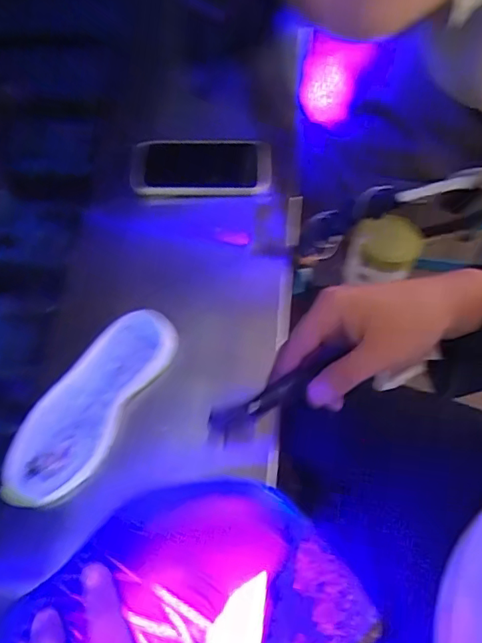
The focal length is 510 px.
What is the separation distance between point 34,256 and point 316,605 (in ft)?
3.033

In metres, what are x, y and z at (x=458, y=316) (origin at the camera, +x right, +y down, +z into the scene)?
(0.158, -0.004, 0.369)

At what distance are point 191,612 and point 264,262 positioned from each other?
1.265 feet

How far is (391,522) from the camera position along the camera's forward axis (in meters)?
0.612

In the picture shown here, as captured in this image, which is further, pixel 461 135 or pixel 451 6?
pixel 461 135

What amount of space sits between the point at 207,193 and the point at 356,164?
0.982ft

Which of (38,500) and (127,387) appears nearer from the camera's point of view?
(38,500)

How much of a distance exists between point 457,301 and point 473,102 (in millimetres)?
449

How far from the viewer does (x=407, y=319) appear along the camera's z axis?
1.190ft

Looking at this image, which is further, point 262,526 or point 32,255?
point 32,255

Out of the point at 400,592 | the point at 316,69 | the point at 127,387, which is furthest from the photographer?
the point at 316,69

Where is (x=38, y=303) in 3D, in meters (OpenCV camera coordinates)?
(-0.240, -0.022, 0.604)

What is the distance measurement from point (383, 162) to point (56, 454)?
60.0 centimetres

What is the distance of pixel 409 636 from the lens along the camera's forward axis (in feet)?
1.912

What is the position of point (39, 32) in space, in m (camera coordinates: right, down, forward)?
(-0.321, -0.459, 0.811)

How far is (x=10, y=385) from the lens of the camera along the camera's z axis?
584mm

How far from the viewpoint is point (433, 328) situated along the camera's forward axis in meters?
0.365

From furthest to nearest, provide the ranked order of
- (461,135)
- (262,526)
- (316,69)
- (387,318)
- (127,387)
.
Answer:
(316,69), (461,135), (127,387), (387,318), (262,526)

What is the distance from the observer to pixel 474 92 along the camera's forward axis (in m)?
0.657

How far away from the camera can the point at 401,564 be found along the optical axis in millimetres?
605

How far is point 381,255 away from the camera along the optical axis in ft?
1.915

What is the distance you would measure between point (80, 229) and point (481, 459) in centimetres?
55.4

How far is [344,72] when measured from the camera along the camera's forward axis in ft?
2.639
